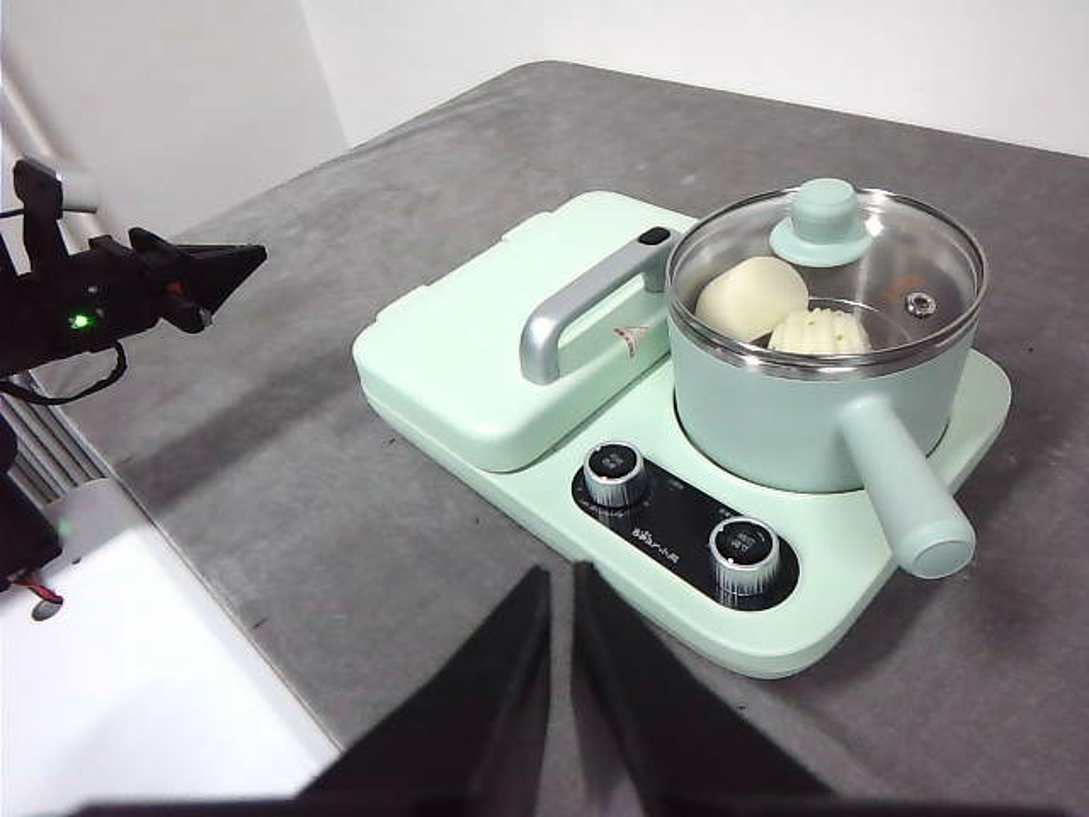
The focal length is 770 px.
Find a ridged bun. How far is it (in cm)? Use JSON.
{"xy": [817, 329], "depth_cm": 40.3}
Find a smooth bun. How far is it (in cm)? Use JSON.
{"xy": [752, 297], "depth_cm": 42.8}
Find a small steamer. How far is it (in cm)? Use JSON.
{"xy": [798, 400], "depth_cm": 36.1}
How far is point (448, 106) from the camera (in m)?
1.04
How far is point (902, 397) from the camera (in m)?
0.36
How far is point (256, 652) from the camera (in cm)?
45.1
